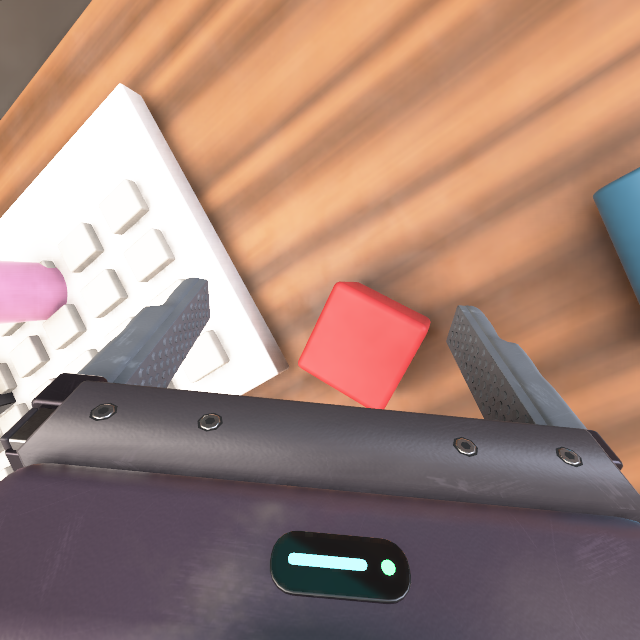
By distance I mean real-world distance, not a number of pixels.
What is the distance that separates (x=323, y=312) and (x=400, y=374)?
57 mm

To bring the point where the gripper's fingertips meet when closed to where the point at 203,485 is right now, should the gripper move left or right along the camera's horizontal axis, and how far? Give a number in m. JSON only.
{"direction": "left", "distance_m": 0.024}

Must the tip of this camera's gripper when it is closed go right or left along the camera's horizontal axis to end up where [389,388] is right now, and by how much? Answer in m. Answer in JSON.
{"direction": "right", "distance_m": 0.035}

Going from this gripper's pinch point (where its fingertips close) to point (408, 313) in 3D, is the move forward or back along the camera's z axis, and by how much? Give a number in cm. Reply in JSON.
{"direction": "forward", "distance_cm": 4.7}

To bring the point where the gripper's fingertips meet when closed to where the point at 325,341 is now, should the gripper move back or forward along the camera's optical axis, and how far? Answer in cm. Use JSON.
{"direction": "forward", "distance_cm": 5.0}

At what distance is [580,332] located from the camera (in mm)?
213

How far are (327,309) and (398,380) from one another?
0.190 ft

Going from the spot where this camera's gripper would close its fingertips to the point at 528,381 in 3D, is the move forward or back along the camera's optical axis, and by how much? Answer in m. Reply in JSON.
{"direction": "back", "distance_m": 0.051}

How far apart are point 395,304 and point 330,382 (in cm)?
6.3

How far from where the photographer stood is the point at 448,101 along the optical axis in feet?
0.738

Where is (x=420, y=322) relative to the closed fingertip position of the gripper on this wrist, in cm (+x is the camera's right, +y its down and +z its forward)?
(5.1, 0.5, 3.4)

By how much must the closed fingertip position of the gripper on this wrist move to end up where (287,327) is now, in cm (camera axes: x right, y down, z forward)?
(-3.0, 1.0, 11.2)

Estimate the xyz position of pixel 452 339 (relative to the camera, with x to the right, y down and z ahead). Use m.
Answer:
(0.060, 0.009, 0.161)

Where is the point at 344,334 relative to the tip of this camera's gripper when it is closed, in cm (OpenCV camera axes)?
(0.9, 1.3, 4.6)

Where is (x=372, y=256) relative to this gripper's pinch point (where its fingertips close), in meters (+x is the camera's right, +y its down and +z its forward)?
(0.032, -0.040, 0.086)

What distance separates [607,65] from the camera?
0.648 ft

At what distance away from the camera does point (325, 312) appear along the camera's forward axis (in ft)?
0.697

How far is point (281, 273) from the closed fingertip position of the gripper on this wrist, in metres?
0.119

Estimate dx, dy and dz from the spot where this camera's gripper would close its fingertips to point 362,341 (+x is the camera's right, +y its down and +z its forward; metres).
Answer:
(0.020, 0.016, 0.043)

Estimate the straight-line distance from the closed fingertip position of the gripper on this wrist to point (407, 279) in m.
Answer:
0.099
